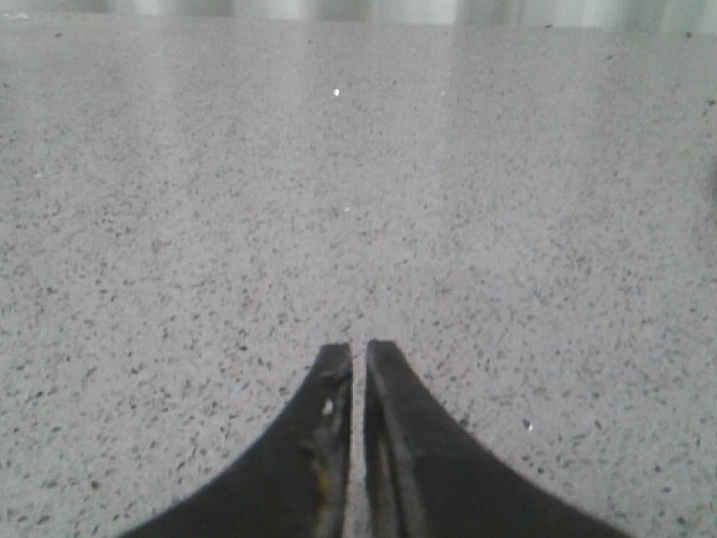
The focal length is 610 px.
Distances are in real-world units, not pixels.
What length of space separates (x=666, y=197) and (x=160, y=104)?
1.008 ft

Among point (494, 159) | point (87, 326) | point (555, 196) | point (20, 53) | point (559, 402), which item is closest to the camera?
point (559, 402)

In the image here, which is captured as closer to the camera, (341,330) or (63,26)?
(341,330)

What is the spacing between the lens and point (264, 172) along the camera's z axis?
317 millimetres

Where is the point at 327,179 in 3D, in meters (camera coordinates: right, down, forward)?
(-0.016, -0.046, 0.312)

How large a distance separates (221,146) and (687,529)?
281 mm

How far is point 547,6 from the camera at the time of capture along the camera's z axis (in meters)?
0.575

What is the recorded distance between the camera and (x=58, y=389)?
190mm

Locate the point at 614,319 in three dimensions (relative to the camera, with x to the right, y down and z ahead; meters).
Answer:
(0.092, 0.018, 0.221)

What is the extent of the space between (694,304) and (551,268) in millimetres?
51

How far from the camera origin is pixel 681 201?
0.969 ft

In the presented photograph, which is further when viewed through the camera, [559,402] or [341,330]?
[341,330]

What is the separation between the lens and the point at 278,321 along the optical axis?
21.7cm

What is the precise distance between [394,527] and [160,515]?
3.0 centimetres

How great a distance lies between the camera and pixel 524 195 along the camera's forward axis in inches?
11.82

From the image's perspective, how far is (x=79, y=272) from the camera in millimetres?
241

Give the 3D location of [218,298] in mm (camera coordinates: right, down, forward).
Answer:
(-52, 11, 228)

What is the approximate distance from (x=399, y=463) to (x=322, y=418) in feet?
0.054

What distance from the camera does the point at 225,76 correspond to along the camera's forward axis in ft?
1.482

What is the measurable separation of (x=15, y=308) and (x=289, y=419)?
0.573 feet

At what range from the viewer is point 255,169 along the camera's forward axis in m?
0.320

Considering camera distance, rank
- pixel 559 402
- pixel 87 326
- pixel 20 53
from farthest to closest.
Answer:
pixel 20 53 > pixel 87 326 > pixel 559 402

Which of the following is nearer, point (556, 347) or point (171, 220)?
point (556, 347)
